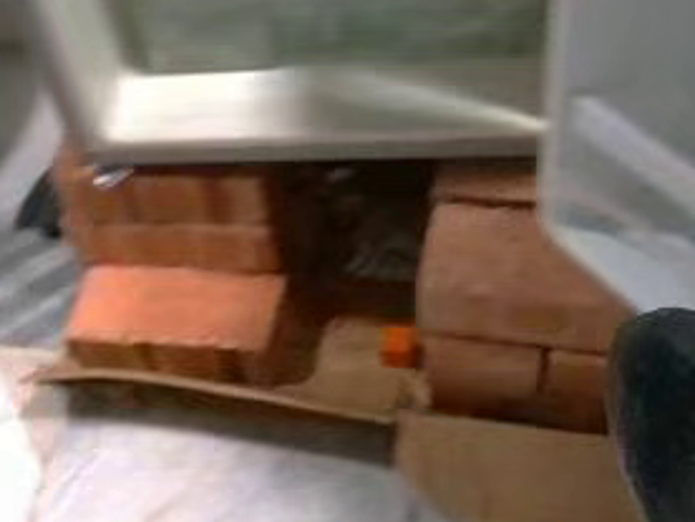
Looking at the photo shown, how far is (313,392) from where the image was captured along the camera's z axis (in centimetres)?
97.1

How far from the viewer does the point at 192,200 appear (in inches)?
36.83

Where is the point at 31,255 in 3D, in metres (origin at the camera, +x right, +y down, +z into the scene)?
(-0.357, -0.006, 1.124)

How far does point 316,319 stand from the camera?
102.1cm

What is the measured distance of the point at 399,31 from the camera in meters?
0.889

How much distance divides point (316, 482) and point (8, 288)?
42.4cm

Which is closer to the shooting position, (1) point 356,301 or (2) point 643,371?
(2) point 643,371

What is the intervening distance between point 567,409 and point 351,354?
21.7cm

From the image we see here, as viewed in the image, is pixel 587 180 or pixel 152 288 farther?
pixel 152 288

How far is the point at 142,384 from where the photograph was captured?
3.251 feet

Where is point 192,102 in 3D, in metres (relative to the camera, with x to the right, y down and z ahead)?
(-0.138, -0.140, 0.899)

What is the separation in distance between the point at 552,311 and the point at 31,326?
0.552 metres

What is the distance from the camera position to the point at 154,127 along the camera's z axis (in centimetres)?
88.5

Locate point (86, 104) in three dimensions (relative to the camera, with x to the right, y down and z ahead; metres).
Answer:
(-0.222, -0.133, 0.853)

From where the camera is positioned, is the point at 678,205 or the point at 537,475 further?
the point at 537,475

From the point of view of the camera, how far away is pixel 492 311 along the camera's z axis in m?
0.826

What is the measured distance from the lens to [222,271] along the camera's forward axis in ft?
3.256

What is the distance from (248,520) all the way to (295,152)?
32.5cm

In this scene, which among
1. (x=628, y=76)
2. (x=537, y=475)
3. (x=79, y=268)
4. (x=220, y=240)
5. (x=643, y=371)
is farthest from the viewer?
(x=79, y=268)

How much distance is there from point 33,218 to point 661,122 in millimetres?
782

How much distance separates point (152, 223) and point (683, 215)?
1.683 ft

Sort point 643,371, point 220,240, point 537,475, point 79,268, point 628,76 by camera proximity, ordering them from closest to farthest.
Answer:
1. point 643,371
2. point 628,76
3. point 537,475
4. point 220,240
5. point 79,268

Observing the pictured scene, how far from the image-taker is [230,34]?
2.935 feet
